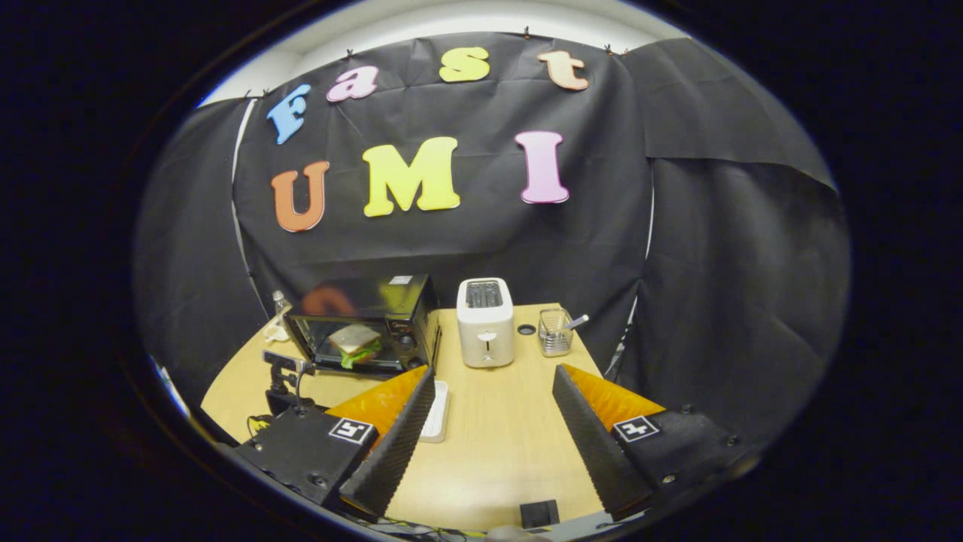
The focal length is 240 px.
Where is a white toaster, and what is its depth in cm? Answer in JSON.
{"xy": [486, 313], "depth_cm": 49.6}
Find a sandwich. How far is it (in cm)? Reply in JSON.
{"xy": [356, 339], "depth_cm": 50.7}
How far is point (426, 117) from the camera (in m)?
0.659
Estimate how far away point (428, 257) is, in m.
0.834
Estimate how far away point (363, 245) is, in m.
0.807
